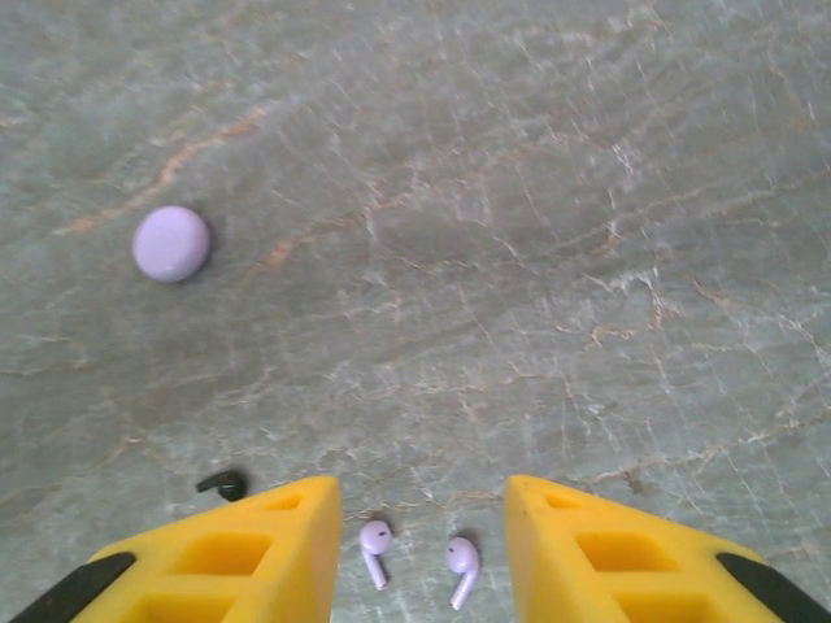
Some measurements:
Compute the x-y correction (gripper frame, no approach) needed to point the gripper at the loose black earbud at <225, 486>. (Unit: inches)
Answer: Left: 4.4 in, down: 5.7 in.
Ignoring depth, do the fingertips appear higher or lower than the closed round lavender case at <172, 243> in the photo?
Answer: Lower.
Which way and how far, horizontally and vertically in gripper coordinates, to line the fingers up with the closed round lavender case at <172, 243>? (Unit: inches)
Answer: Left: 6.1 in, down: 1.2 in.
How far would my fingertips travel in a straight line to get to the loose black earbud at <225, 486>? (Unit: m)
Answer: About 0.235 m.
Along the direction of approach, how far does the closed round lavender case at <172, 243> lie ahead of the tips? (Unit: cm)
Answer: About 23.1 cm.
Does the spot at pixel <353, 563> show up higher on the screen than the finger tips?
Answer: No.
